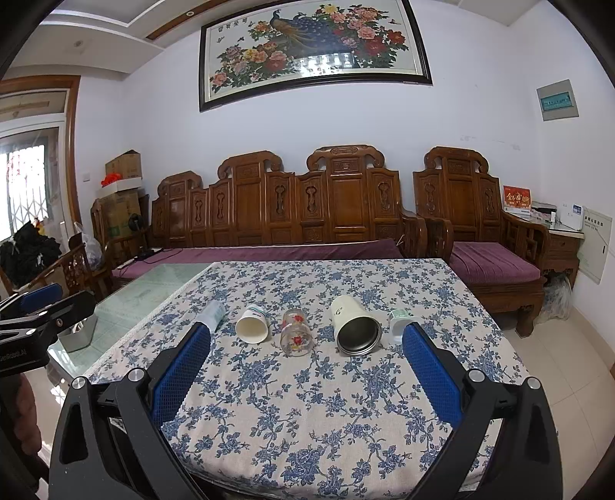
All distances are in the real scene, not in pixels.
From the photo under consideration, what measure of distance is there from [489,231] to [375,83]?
129.9cm

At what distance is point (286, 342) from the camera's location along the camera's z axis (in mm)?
459

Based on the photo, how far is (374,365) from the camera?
40.3cm

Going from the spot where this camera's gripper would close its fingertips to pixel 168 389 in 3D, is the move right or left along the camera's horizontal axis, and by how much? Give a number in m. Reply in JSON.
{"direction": "left", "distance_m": 0.053}

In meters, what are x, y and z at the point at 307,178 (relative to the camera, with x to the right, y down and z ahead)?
(0.006, -0.553, 1.559)

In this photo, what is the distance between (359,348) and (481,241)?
4.598 ft

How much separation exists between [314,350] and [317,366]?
0.163 ft

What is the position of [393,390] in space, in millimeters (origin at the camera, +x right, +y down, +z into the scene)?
(149, 223, 340)

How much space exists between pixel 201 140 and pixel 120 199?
914 millimetres

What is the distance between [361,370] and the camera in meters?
0.40

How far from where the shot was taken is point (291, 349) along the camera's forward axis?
18.53 inches

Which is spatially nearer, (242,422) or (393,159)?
(242,422)

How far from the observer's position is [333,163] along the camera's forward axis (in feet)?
4.92

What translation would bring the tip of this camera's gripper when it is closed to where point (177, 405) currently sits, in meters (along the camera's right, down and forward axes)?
(-0.053, 0.022, -0.058)

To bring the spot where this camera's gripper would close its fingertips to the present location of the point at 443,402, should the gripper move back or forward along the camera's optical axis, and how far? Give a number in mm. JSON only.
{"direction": "back", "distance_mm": 64}

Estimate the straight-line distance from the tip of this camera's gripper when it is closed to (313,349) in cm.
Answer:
37.1

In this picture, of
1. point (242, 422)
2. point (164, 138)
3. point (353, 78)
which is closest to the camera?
point (242, 422)

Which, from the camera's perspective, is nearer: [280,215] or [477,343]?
[477,343]

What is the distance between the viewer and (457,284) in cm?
64.3

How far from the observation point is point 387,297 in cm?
63.6

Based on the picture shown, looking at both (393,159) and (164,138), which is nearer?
(393,159)

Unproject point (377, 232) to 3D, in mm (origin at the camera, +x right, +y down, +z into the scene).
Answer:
(460, -172, 1486)

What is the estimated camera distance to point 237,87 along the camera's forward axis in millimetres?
1433

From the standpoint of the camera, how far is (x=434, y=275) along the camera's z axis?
0.72m

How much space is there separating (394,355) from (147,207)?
241.7cm

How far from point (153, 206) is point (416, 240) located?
2.18 m

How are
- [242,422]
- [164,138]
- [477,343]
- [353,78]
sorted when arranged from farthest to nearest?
1. [164,138]
2. [353,78]
3. [477,343]
4. [242,422]
